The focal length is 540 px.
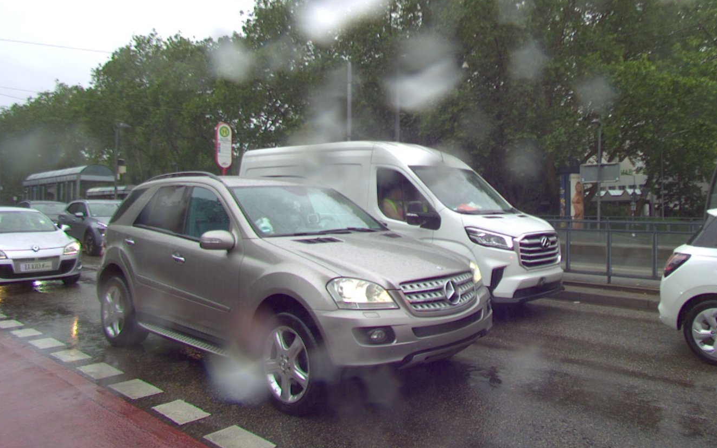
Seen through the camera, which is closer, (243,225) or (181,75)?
(243,225)

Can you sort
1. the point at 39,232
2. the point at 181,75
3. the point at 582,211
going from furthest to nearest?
the point at 181,75, the point at 582,211, the point at 39,232

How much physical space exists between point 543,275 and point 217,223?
162 inches

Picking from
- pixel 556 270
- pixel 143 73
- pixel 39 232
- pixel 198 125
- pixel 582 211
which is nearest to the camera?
pixel 556 270

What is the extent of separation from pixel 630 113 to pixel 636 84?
1.92 m

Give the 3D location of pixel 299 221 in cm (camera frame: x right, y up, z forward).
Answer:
(-55, 3, 521)

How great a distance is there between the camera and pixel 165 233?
5201 millimetres

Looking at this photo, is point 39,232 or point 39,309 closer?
point 39,309

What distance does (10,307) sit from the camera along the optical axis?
897 cm

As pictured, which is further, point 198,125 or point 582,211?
point 198,125

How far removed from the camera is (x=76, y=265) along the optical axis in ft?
34.0

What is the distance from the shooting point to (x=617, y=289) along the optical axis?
27.0ft

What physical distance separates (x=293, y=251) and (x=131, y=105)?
57803mm

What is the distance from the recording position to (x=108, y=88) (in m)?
69.6

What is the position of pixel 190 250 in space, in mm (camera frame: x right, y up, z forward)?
(-1405, -206, 4723)

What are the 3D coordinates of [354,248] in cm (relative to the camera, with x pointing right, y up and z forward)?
(-2, -18, 415)

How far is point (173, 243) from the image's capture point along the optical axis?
5072 mm

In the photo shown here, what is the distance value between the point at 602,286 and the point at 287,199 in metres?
5.62

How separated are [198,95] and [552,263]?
59.2 metres

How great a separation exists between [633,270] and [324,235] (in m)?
7.56

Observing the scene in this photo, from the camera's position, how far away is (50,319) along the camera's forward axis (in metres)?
9.91

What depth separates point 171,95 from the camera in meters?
53.1

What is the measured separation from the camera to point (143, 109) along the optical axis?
5645 cm
